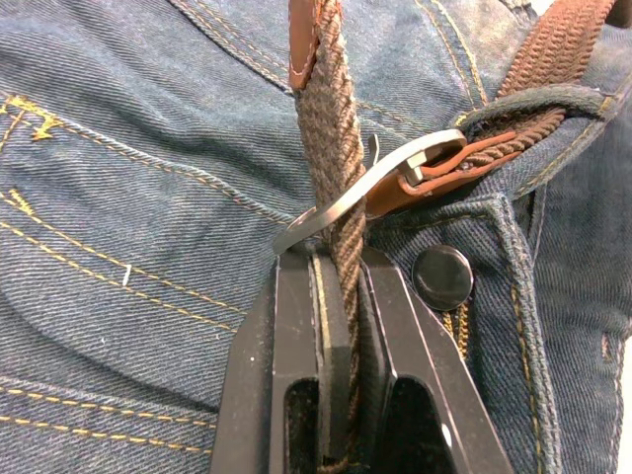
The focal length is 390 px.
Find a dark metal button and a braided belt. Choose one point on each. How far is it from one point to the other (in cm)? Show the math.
Dark metal button: at (443, 277), depth ≈ 9.0 cm
Braided belt: at (331, 148), depth ≈ 7.4 cm
Offset in the image plane ≈ 3.8 cm
Depth offset = 9.0 − 7.4 = 1.6 cm
Straight-line distance = √(offset in the image plane² + depth offset²) = √(3.8² + 1.6²) = 4.1 cm
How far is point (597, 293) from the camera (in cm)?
9.9
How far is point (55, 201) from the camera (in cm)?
9.2
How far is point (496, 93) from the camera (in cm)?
13.8
